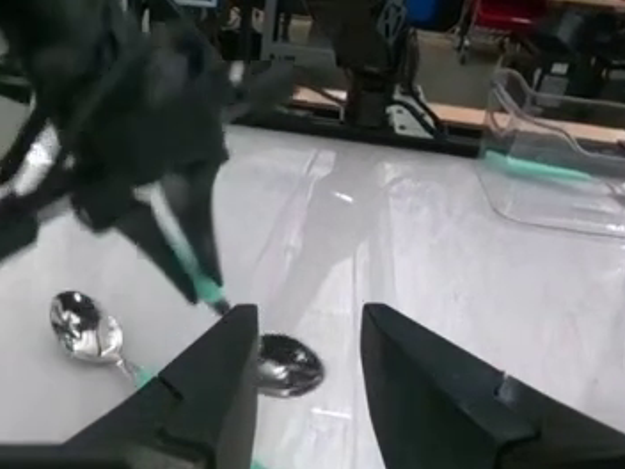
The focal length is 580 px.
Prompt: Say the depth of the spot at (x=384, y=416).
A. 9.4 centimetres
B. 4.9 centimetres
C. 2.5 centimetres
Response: A

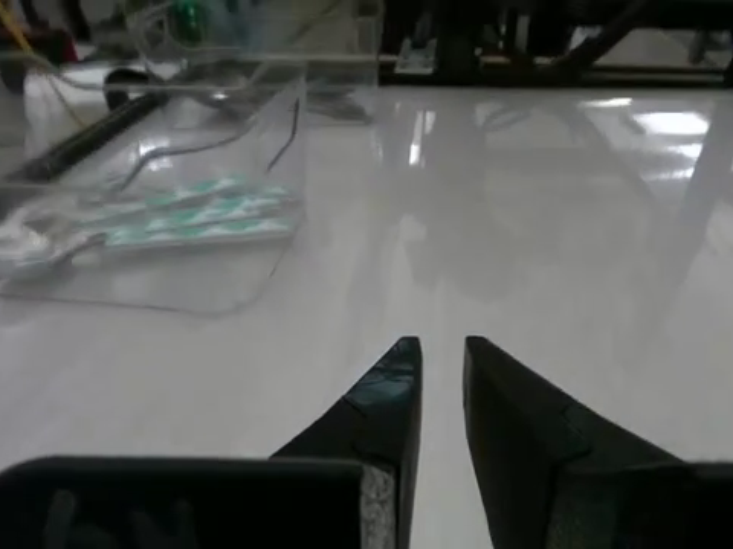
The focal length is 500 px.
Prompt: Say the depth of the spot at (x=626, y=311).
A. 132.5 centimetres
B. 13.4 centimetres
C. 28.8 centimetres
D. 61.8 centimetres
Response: C

